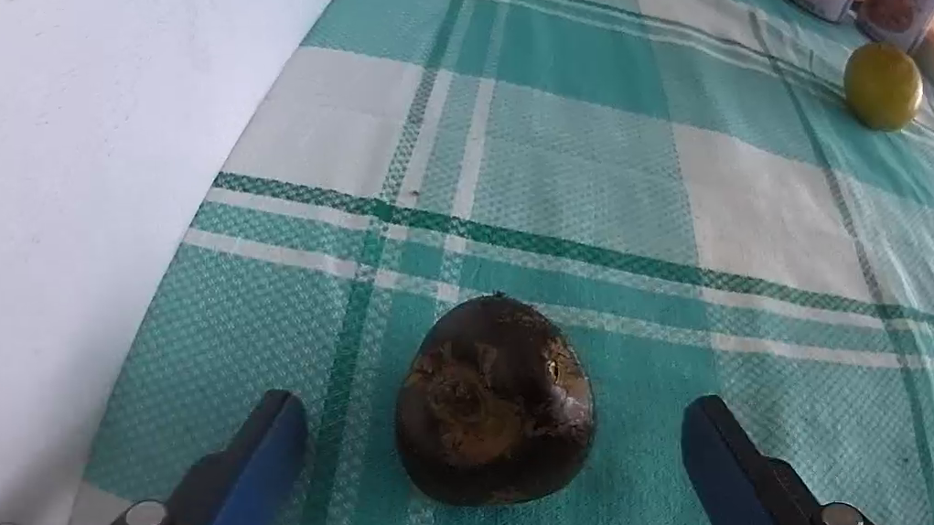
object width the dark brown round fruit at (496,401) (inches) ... 1.5
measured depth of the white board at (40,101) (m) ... 0.069
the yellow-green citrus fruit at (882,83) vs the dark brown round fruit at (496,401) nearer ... dark brown round fruit
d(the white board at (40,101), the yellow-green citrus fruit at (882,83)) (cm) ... 34.1
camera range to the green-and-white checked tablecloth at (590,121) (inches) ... 8.1
